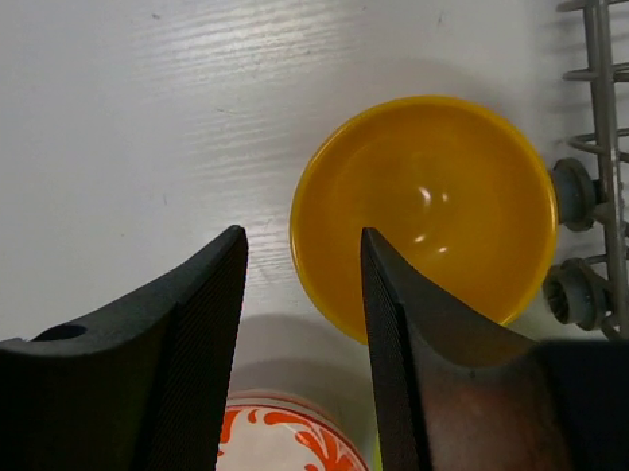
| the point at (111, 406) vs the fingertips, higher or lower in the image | lower |
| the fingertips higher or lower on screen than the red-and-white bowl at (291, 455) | higher |
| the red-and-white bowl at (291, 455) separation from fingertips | 178 millimetres |
